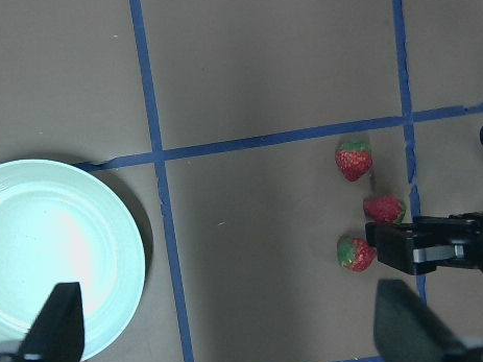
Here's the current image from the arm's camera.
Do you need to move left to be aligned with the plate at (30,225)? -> yes
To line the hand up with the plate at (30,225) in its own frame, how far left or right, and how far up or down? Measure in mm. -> left: 166 mm and down: 67 mm
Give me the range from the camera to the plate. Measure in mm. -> 446 mm
